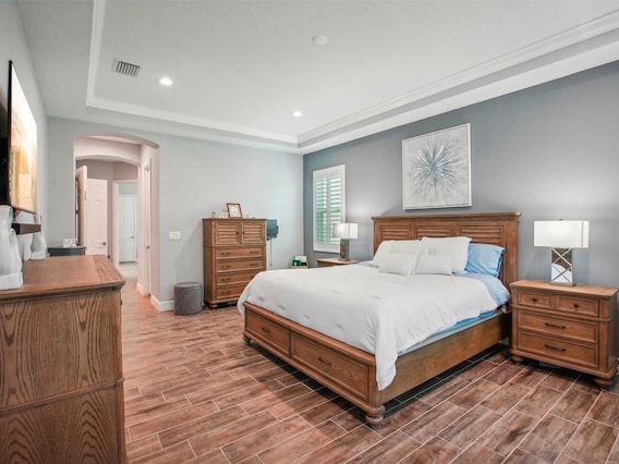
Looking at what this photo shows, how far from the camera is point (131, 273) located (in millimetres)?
9343

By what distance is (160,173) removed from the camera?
17.4ft

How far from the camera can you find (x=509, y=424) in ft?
7.21

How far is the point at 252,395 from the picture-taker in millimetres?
2668

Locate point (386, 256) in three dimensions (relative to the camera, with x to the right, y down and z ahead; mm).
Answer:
(910, 288, 3940)

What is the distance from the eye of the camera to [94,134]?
488 cm

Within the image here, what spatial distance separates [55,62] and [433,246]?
4.13 metres

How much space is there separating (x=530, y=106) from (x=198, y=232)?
16.0 ft

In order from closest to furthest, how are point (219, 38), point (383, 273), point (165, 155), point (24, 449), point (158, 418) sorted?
1. point (24, 449)
2. point (158, 418)
3. point (219, 38)
4. point (383, 273)
5. point (165, 155)

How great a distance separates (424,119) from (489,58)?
1.35m

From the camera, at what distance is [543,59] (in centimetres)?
298

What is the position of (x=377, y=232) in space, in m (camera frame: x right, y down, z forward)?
(1.04, 0.01, 5.07)

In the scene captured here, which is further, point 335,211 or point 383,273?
point 335,211

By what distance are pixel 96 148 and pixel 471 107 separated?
236 inches

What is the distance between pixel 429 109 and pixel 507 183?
4.29 ft

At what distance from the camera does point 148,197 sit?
20.3ft

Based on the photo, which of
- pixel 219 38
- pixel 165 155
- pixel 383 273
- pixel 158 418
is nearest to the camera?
pixel 158 418

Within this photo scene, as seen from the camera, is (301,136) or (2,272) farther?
(301,136)

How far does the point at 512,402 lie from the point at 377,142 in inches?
154

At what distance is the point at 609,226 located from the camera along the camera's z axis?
294 centimetres

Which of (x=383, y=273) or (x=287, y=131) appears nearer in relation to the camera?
(x=383, y=273)

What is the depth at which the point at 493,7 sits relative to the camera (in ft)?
8.06

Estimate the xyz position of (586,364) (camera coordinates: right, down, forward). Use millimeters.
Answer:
(2302, 1098, 2698)
